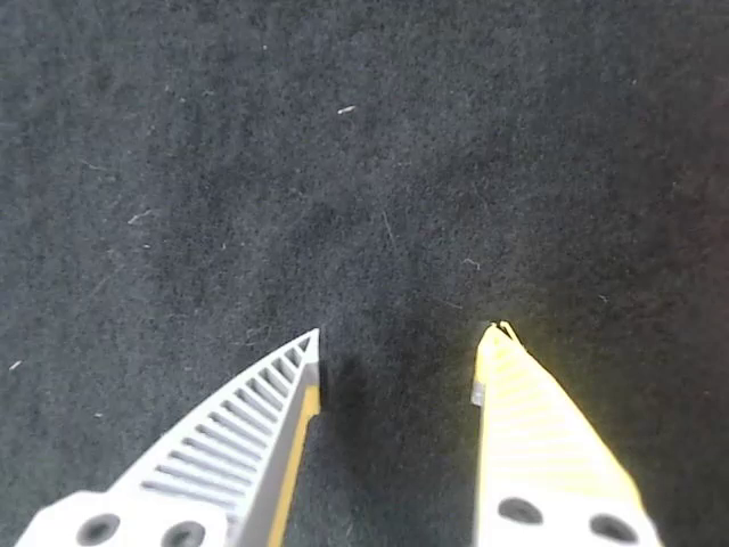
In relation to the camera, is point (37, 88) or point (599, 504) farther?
point (37, 88)

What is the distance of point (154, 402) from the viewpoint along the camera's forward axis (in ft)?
0.46

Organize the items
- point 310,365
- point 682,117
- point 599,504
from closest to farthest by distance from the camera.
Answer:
point 599,504 → point 310,365 → point 682,117

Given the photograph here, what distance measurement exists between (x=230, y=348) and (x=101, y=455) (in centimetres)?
4.5

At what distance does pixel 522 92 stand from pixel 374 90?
3.8 centimetres

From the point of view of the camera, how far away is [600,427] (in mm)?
131

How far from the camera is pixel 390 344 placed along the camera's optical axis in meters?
0.14

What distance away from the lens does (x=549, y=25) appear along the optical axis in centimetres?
13.5

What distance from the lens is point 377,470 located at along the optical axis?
134 millimetres

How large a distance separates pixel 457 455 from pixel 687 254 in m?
0.08

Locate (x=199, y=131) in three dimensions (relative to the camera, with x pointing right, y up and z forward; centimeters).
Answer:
(-4.1, 3.7, 14.0)

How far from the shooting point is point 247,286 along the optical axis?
138 millimetres

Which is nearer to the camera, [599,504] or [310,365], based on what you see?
[599,504]

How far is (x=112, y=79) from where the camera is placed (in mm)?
143

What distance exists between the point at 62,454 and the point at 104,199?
0.07 meters

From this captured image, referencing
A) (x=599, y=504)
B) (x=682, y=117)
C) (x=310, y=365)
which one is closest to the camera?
(x=599, y=504)

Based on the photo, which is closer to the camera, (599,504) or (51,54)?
(599,504)

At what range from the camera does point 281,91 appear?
0.14 metres

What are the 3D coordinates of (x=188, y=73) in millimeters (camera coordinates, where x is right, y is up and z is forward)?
(-44, 53, 141)

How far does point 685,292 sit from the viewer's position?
0.427 ft

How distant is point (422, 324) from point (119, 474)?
0.09 meters

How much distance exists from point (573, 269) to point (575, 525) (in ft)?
0.25

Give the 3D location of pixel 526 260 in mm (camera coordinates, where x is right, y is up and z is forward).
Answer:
(45, 2, 133)
